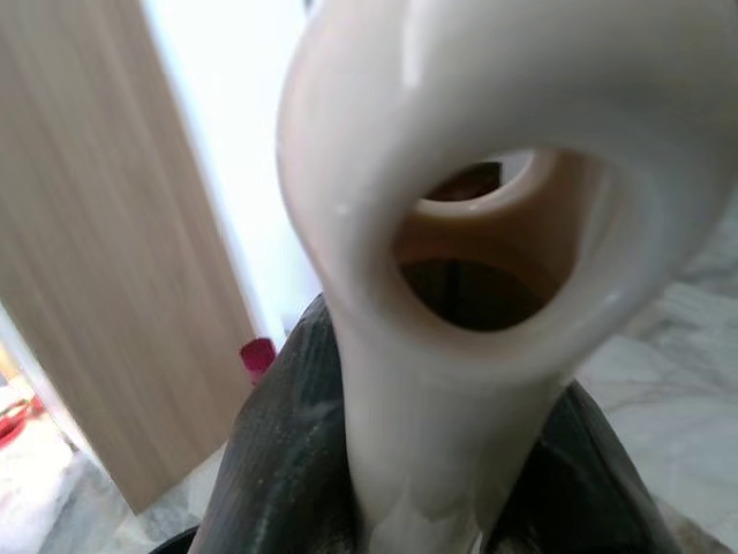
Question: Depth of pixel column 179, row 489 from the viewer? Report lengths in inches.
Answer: 43.0 inches

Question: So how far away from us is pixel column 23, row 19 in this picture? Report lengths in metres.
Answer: 0.782 metres

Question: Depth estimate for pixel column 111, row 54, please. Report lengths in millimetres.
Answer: 863 millimetres

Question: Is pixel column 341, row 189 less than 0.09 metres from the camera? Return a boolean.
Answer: True

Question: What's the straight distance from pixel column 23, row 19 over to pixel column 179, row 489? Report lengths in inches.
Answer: 38.6 inches

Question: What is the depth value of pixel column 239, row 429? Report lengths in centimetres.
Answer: 6.2 centimetres

